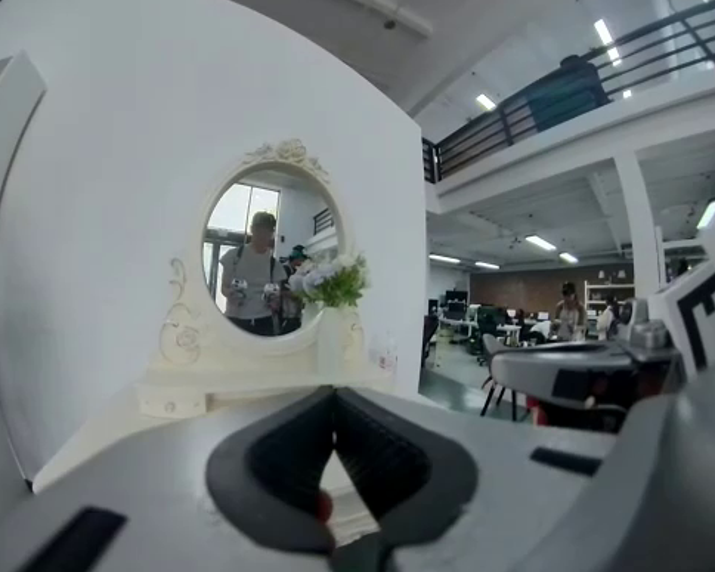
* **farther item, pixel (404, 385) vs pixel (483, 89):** Pixel (483, 89).
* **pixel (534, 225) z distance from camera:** 3.55 metres.
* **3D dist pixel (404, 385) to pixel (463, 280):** 5.11 metres.
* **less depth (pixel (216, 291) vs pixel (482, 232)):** Pixel (216, 291).
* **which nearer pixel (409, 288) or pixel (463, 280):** Pixel (409, 288).
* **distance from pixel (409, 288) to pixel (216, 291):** 0.73 metres.
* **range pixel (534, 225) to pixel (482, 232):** 1.04 metres.
